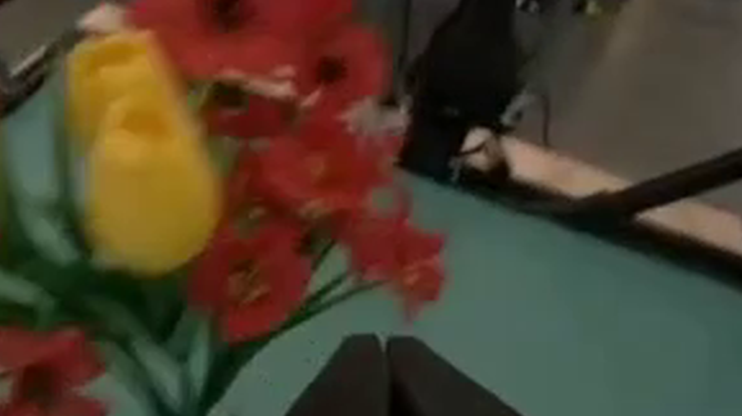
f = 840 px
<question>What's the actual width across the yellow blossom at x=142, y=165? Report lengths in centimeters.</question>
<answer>about 3 cm</answer>
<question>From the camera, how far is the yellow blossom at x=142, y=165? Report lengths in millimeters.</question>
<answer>about 191 mm</answer>
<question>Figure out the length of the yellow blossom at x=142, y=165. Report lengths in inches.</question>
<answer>about 2 in</answer>
